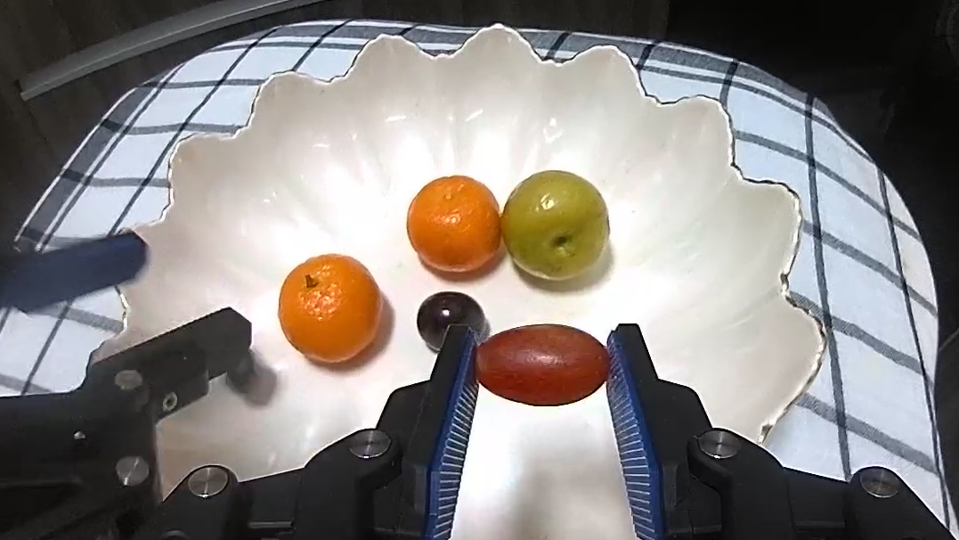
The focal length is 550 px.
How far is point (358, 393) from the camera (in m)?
0.210
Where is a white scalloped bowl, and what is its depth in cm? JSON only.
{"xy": [328, 163], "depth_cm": 27.5}
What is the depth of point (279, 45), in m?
0.403
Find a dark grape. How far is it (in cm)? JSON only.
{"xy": [446, 308], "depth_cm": 21.5}
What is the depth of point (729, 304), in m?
0.205
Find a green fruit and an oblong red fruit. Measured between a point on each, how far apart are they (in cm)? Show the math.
Green fruit: at (556, 211), depth: about 22.5 cm
Oblong red fruit: at (545, 364), depth: about 10.9 cm
Offset in the image plane: about 2.8 cm
Depth offset = 22.5 - 10.9 = 11.6 cm
Straight-line distance = sqrt(offset in the image plane^2 + depth offset^2) = sqrt(2.8^2 + 11.6^2) = 11.9 cm
